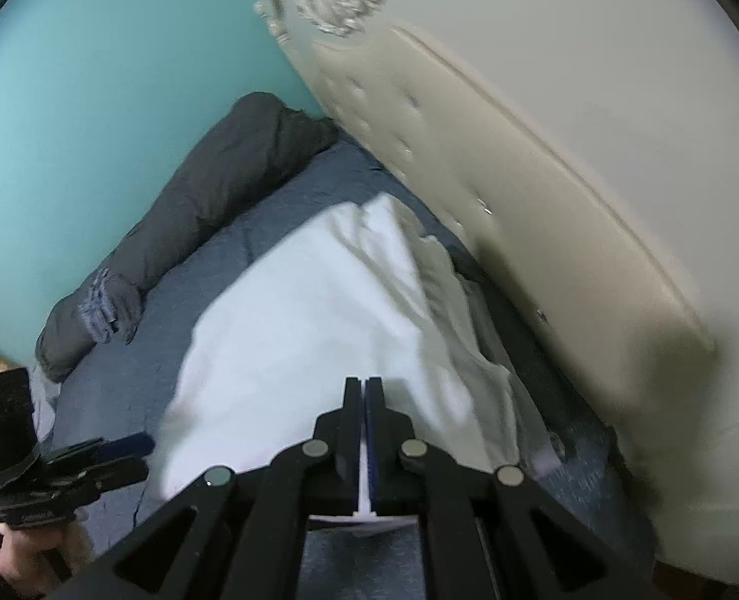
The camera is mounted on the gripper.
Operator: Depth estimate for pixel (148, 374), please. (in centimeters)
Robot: 71.7 cm
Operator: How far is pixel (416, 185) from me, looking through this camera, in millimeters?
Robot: 517 mm
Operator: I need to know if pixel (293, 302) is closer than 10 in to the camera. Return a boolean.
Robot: True
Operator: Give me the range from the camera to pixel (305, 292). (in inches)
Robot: 8.3 in
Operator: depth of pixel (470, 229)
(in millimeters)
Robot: 386 mm
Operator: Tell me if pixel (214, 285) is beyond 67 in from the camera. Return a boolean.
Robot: False
